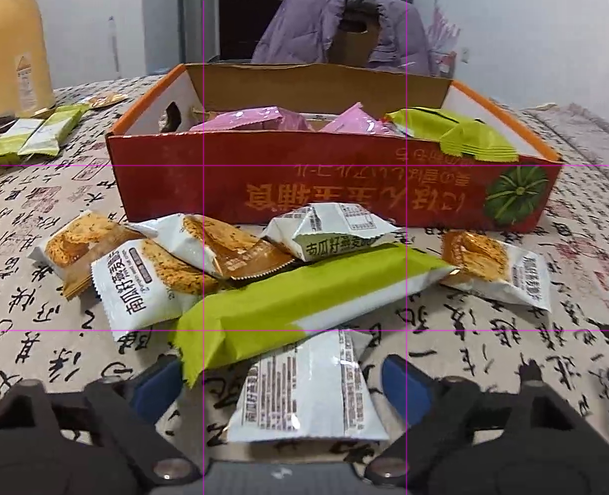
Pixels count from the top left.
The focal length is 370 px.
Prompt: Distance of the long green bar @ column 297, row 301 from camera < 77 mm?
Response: no

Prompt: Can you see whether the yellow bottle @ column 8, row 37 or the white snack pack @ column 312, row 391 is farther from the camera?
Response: Seen from the camera, of the yellow bottle @ column 8, row 37 and the white snack pack @ column 312, row 391 the further one is the yellow bottle.

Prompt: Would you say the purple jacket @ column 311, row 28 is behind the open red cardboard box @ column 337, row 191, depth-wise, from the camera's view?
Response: yes

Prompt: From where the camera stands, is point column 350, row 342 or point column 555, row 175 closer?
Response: When point column 350, row 342 and point column 555, row 175 are compared by distance to the camera, the closer is point column 350, row 342.

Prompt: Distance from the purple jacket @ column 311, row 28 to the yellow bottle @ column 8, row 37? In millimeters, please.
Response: Going straight from the yellow bottle @ column 8, row 37 to the purple jacket @ column 311, row 28 covers 905 mm.

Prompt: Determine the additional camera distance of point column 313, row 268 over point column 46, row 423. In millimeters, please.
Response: Compared with point column 46, row 423, point column 313, row 268 is farther from the lens by 115 mm.

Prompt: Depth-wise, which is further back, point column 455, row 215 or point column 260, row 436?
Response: Comparing point column 260, row 436 and point column 455, row 215, the more distant object is point column 455, row 215.

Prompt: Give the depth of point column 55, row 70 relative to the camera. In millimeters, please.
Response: Relative to the camera, point column 55, row 70 sits at a depth of 2258 mm.

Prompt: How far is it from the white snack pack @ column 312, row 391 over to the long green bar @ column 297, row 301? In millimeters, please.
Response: The real-world distance between the white snack pack @ column 312, row 391 and the long green bar @ column 297, row 301 is approximately 40 mm.

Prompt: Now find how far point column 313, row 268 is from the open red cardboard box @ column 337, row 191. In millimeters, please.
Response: The open red cardboard box @ column 337, row 191 and point column 313, row 268 sit about 80 mm from each other.

